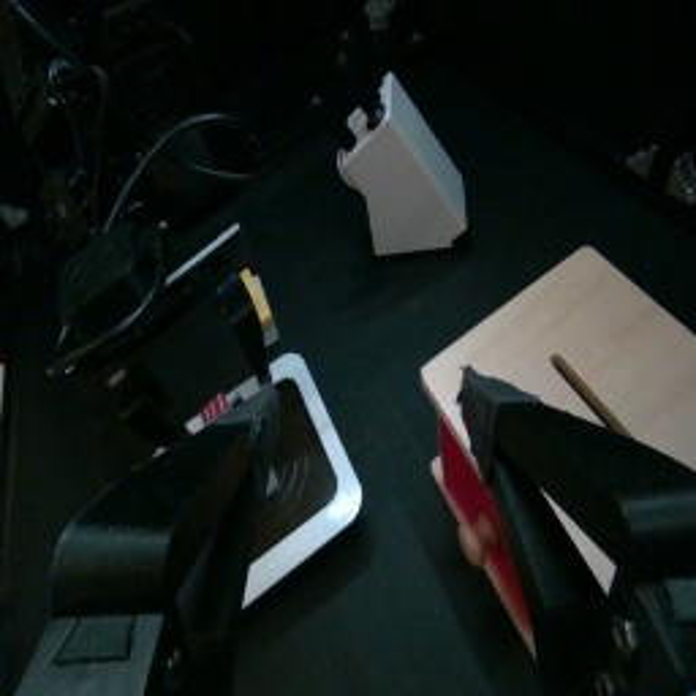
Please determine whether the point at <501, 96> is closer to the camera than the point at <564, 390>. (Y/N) N.
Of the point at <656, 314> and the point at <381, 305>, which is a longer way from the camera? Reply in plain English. The point at <381, 305>, I'd say.
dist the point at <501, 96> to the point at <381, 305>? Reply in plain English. ~33 centimetres
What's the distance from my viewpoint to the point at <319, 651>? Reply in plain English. I'd estimate 31 centimetres.
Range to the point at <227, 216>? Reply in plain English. It's about 62 centimetres away.
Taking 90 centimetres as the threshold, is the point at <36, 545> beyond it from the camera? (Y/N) N.
